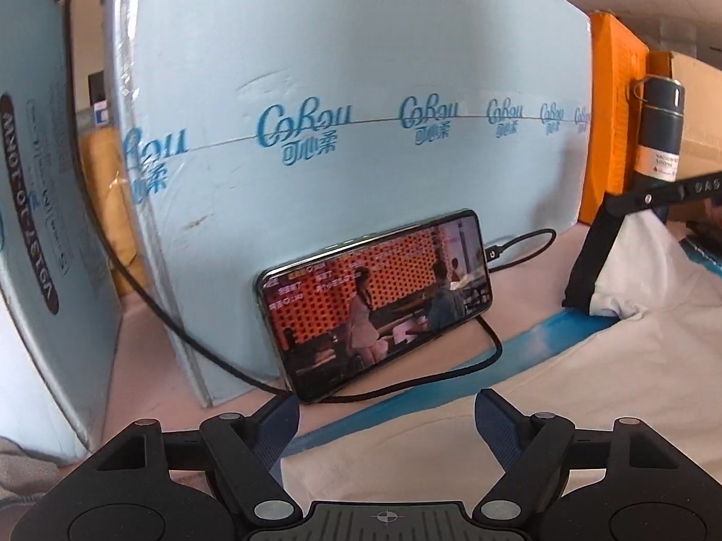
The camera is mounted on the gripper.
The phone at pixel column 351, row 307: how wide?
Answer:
7.2 cm
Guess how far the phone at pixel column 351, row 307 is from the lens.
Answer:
20.6 cm
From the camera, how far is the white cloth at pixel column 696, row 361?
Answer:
19.8 cm
